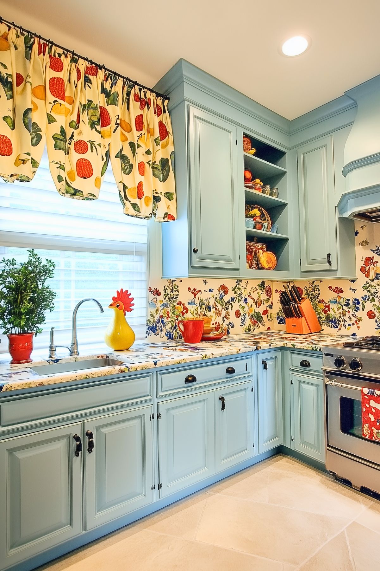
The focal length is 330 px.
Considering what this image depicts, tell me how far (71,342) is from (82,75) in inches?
63.4

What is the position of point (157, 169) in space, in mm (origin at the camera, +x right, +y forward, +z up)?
(-229, 2299, 805)

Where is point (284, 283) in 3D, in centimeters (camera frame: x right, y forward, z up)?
(97, 336, 2)

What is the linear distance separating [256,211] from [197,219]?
29.7 inches

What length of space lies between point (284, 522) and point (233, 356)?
0.94 meters

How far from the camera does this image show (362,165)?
228 centimetres

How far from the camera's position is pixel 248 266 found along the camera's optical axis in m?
2.78

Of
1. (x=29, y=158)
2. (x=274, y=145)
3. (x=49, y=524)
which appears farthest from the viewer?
(x=274, y=145)

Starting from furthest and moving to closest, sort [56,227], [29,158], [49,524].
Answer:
[56,227]
[29,158]
[49,524]

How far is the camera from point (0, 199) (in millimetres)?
1876

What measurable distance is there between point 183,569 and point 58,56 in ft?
8.94

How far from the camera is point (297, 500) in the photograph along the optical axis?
1.98 meters

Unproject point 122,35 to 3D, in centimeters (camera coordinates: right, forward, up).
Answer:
(-39, 190, 144)

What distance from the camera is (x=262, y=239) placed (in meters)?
3.11

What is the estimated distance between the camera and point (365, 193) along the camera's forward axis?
2264 mm

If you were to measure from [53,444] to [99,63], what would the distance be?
2.24 metres

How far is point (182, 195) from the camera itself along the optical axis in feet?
7.50

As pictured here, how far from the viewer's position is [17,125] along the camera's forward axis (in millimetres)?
1752

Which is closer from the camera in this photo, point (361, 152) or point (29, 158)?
point (29, 158)

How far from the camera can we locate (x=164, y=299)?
2.51 metres

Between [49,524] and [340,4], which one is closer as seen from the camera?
[49,524]

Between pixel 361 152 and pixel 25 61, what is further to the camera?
pixel 361 152

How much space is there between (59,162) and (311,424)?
236 centimetres
